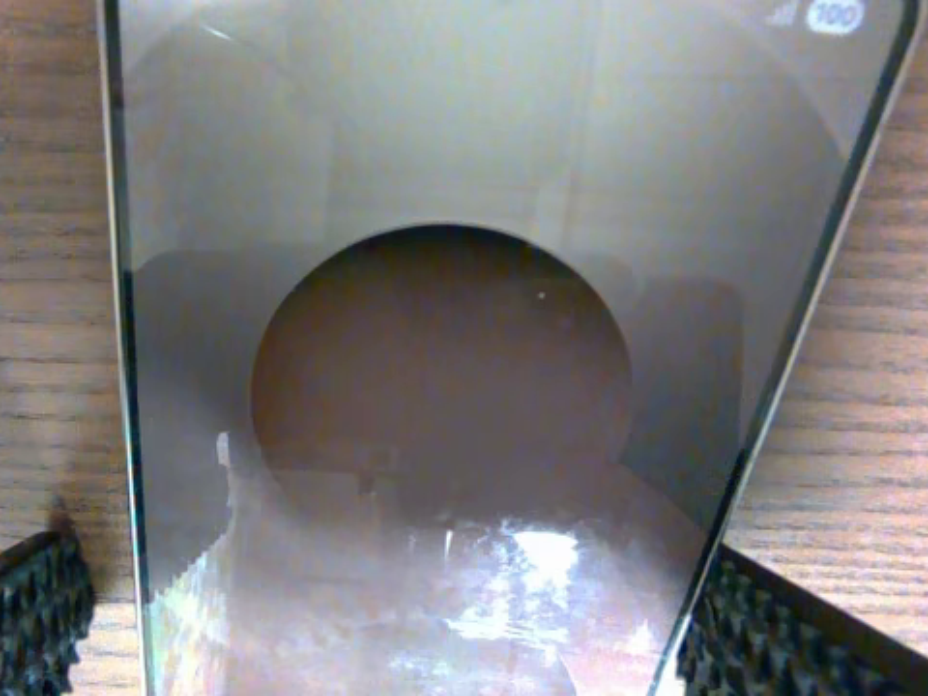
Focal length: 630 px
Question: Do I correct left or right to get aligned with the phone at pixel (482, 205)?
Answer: Right.

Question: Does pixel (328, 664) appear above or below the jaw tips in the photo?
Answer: Below.

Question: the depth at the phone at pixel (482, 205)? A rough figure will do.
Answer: 71 millimeters.

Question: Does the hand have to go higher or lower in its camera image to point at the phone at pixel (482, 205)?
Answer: Up.

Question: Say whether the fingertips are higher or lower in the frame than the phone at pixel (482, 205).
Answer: Lower.

